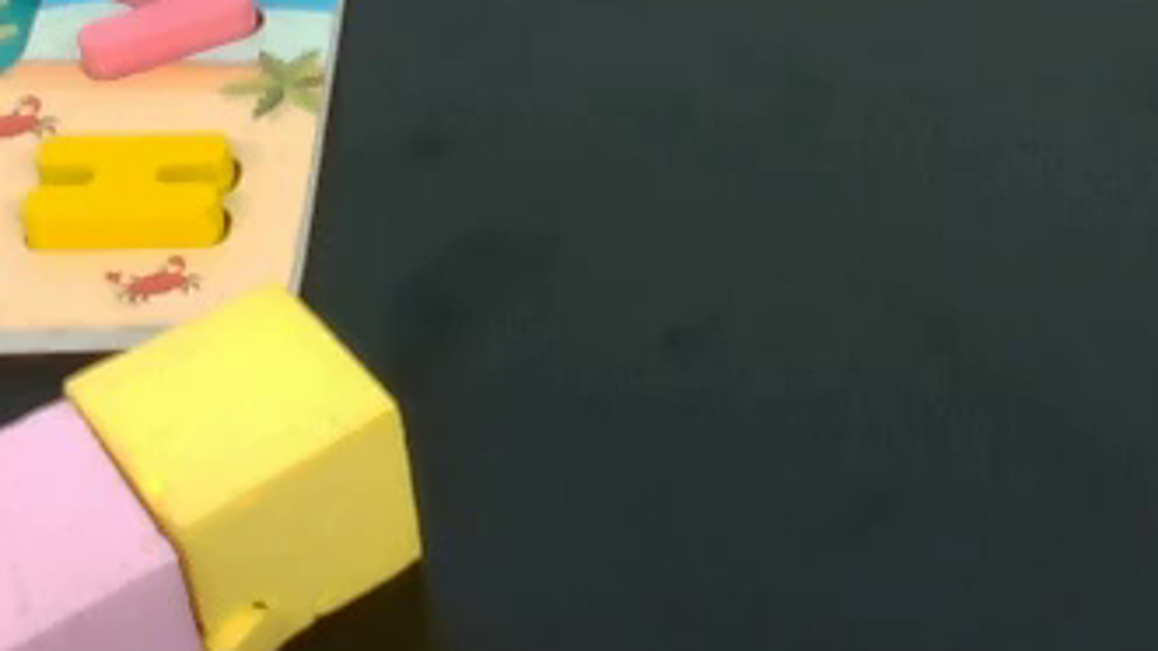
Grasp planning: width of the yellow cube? ~3.5 centimetres
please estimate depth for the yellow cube ~28.3 centimetres
